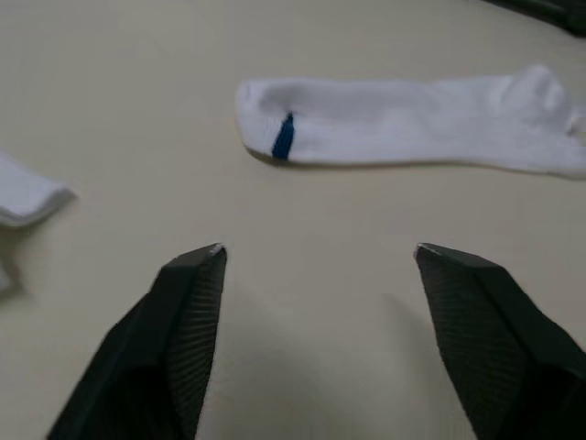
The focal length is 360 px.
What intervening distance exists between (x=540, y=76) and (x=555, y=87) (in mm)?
14

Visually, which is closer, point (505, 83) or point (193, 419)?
point (193, 419)

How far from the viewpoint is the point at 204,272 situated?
79mm

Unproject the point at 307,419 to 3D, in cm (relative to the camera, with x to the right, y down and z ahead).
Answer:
(0.5, 5.5, 10.0)

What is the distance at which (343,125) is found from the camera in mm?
204

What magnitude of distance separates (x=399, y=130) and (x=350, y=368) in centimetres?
14.7

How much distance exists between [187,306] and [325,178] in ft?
0.406

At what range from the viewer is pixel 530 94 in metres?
0.253

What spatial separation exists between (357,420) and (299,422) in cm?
1.7

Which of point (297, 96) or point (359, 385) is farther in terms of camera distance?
point (297, 96)

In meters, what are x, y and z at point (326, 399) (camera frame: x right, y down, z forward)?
(0.011, 0.052, 0.105)

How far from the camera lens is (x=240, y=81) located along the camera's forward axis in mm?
221

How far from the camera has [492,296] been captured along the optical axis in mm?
67

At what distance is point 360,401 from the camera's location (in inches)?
4.13

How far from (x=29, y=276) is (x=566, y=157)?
0.286 metres

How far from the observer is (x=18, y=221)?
0.134m

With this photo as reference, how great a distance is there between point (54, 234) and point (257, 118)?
106 millimetres

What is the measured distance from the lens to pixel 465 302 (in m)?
0.075

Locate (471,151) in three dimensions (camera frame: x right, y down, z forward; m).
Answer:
(0.106, -0.040, 0.209)

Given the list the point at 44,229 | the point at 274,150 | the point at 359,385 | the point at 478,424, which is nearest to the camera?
the point at 478,424

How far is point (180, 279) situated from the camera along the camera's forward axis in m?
0.073

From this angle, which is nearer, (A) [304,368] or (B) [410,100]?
(A) [304,368]

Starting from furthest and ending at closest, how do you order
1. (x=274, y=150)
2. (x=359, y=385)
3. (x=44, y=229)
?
(x=274, y=150) > (x=44, y=229) > (x=359, y=385)
